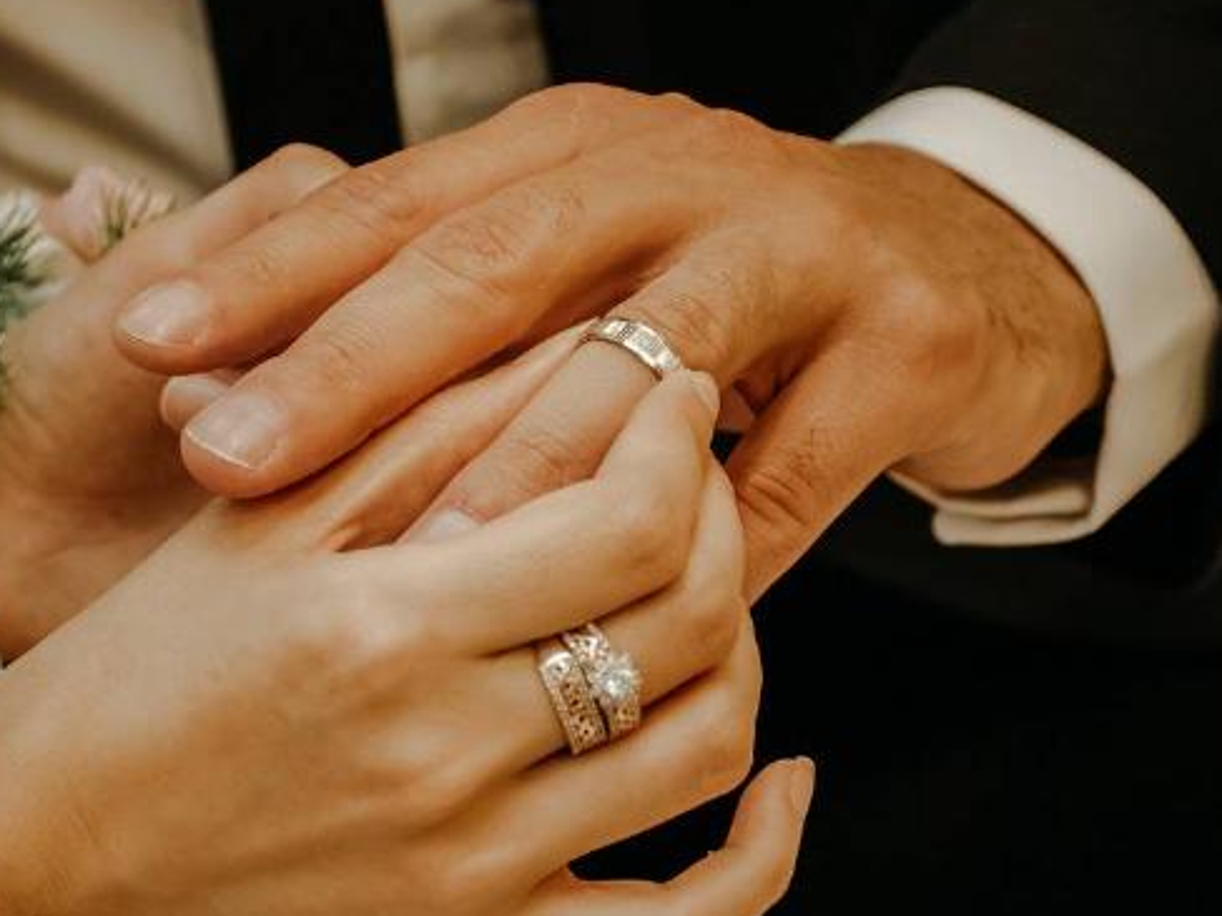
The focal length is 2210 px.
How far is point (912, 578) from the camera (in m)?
0.531
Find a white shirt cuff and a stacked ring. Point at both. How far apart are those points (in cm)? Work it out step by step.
White shirt cuff: at (1120, 284), depth ≈ 45.0 cm
Stacked ring: at (590, 686), depth ≈ 34.8 cm
Difference in the image plane ≈ 13.5 cm
Depth difference = 45.0 - 34.8 = 10.2 cm
Total distance = √(difference in the image plane² + depth difference²) = √(13.5² + 10.2²) = 16.9 cm
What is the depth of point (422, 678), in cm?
34.1
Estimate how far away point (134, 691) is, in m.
0.357
